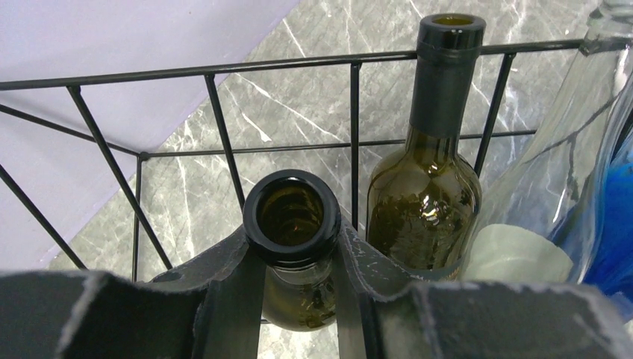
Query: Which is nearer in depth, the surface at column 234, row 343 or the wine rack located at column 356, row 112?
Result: surface at column 234, row 343
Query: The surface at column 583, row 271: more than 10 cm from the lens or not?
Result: yes
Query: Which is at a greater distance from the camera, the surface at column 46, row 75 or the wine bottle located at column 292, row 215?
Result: surface at column 46, row 75
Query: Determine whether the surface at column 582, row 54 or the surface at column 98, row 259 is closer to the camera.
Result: surface at column 582, row 54
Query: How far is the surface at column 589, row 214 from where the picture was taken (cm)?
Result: 20.2
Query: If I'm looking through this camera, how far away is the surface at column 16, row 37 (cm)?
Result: 21.5
